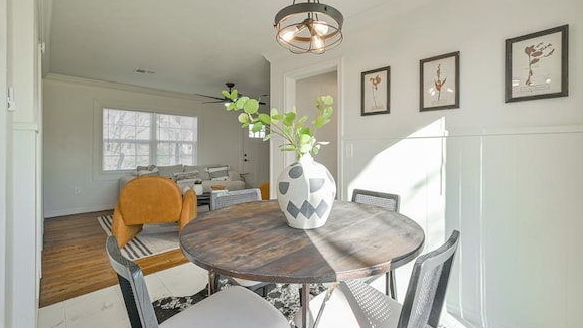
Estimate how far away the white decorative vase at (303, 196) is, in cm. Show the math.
Endpoints: (307, 153), (307, 229)
Real span ≈ 33.2 cm
Span in pixels = 229 - 153 = 76 px
Focal length ≈ 270 px
Depth = focal length × real span / span in pixels = 270 × 33.2 / 76 = 117.9 cm
